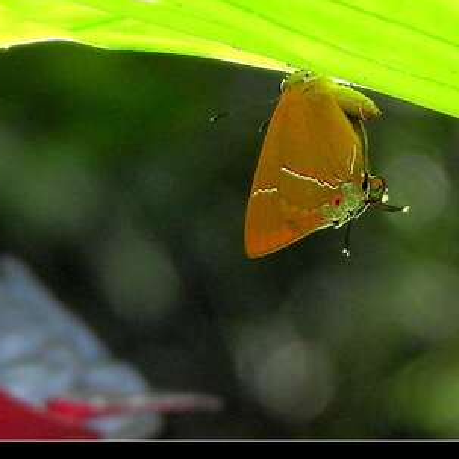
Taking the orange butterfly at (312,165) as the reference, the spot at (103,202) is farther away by 3.6 cm.
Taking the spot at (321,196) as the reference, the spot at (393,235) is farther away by 3.5 cm.
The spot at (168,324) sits 19.1 cm from the camera.
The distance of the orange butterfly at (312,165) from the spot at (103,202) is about 4.7 cm.
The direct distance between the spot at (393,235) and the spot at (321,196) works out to 3.7 cm.
